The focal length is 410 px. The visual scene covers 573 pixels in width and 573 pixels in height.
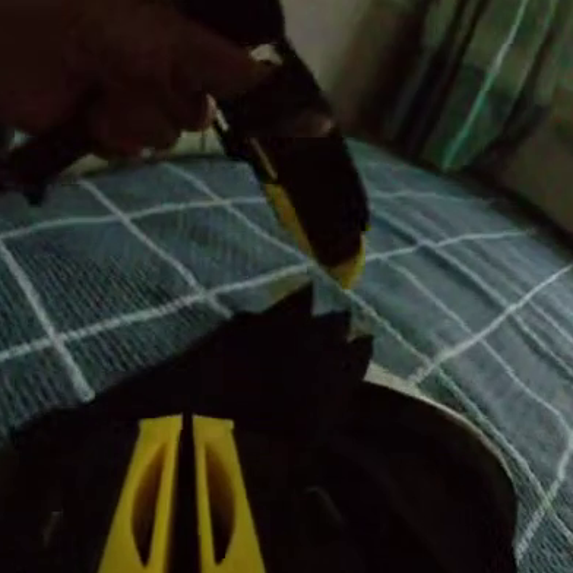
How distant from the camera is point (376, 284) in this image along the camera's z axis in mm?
652

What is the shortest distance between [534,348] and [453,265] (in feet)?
0.793

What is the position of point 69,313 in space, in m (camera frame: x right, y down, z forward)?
(-0.222, 0.018, 0.391)

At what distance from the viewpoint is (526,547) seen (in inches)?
13.54

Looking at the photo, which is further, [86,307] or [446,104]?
[446,104]

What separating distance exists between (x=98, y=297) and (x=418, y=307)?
462 mm

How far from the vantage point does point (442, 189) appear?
1.499 m

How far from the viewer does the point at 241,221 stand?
69.7 centimetres

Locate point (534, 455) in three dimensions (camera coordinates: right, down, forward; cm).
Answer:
(32.9, 18.7, 45.8)

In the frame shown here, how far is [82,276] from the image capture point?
448 millimetres

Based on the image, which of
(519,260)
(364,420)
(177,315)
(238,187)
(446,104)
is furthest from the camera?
(446,104)

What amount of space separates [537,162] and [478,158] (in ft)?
0.890

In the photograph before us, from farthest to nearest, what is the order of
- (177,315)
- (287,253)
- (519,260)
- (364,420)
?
(519,260), (287,253), (177,315), (364,420)

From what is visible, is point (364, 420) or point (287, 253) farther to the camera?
point (287, 253)

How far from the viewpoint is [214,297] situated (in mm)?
491

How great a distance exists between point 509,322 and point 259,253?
1.631 ft

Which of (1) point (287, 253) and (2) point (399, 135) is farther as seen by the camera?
(2) point (399, 135)

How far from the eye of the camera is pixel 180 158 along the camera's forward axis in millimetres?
865

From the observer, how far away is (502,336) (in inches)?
27.14

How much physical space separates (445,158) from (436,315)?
129.1cm

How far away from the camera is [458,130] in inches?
65.20

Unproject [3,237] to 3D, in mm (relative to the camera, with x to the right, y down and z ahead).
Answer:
(-360, -89, 469)

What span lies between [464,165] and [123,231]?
1688mm
